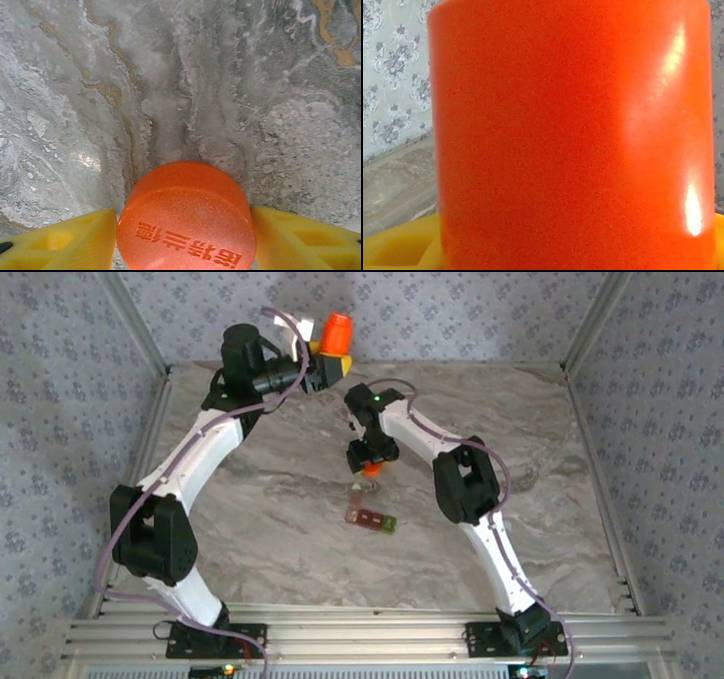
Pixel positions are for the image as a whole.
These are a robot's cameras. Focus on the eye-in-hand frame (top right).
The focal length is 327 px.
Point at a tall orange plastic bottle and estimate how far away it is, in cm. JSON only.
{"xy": [575, 109], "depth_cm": 4.8}
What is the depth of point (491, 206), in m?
0.051
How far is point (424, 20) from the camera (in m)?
0.455
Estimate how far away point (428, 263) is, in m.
0.060
